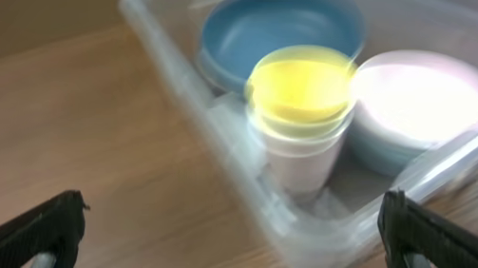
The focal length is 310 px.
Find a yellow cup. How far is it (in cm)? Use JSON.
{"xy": [299, 91], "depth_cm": 24.7}
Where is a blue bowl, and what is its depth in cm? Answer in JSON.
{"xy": [286, 12], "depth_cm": 43.9}
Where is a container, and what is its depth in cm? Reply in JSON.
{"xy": [438, 102], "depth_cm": 27.1}
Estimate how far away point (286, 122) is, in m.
0.215
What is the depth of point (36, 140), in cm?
39.4
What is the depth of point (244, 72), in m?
0.399
